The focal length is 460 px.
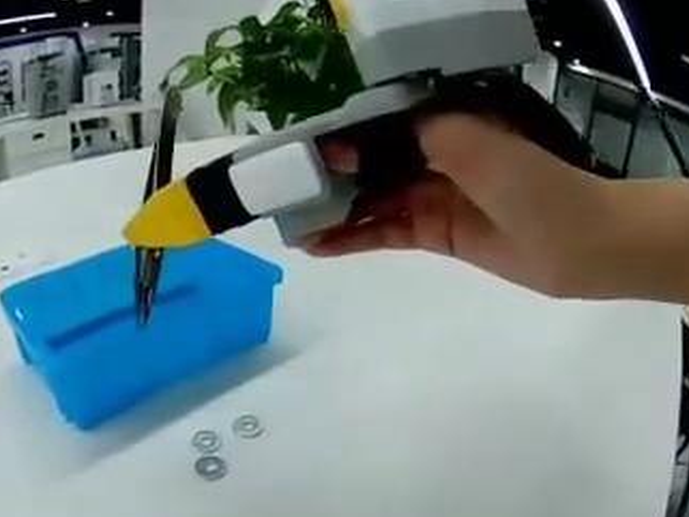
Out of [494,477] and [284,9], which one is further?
[284,9]

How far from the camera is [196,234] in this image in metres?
0.174

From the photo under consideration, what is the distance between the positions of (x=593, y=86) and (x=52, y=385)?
6.330 meters

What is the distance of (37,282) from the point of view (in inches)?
10.30

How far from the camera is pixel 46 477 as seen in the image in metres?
0.175

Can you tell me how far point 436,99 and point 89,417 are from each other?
9.09 inches

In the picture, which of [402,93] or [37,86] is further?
[37,86]

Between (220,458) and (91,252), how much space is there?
12.82 inches

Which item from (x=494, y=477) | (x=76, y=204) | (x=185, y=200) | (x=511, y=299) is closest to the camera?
(x=185, y=200)

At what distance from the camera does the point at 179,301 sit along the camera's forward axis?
34.7cm

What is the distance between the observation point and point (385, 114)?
0.147 meters

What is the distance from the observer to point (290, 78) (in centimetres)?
60.6

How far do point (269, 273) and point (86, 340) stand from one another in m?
0.141

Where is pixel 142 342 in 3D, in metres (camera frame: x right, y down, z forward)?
(-0.110, 0.043, 0.228)

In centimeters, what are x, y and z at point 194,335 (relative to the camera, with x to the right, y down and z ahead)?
(-9.0, 4.5, 25.8)

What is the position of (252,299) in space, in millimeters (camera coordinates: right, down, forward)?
(-60, 26, 290)

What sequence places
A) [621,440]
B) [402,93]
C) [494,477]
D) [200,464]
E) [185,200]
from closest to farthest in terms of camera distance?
[402,93], [185,200], [200,464], [494,477], [621,440]

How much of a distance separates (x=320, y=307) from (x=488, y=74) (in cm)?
26.1

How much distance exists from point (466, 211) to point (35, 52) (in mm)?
5267

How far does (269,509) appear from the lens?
0.187 meters

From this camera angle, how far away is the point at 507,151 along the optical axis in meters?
0.150

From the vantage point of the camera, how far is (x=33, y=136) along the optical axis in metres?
2.050

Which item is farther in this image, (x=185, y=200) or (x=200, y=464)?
(x=200, y=464)
